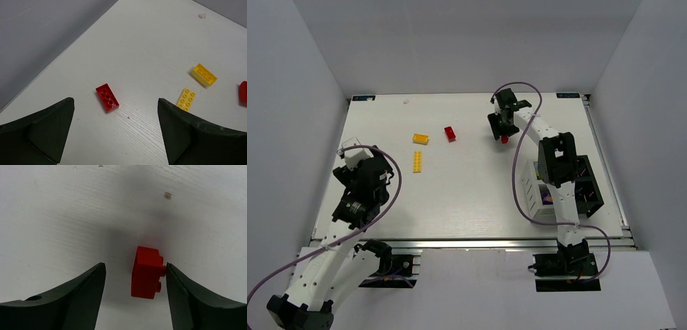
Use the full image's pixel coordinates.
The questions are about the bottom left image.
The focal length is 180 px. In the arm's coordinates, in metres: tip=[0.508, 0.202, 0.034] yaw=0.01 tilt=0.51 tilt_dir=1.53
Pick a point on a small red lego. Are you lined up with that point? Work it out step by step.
Small red lego: pixel (146, 272)
Where the gripper would land: (135, 267)
Error right in the image ~ 0.008 m
Error up in the image ~ 0.004 m
Image right, in the arm's axes = (cos(yaw), sin(yaw)) = (cos(0.01), sin(0.01)) = (1.000, 0.010)
Image up, in the arm's axes = (-sin(yaw), cos(yaw)) = (-0.010, 1.000)
Move = error right * image right + error up * image up = 0.008 * (1.000, 0.010) + 0.004 * (-0.010, 1.000) = (0.008, 0.004) m
Target = tip + move = (0.508, 0.202) + (0.008, 0.004) = (0.516, 0.206) m
Distance to move = sqrt(0.008**2 + 0.004**2) = 0.009 m
Lined up (within 0.02 m)? 0.009 < 0.02, so yes
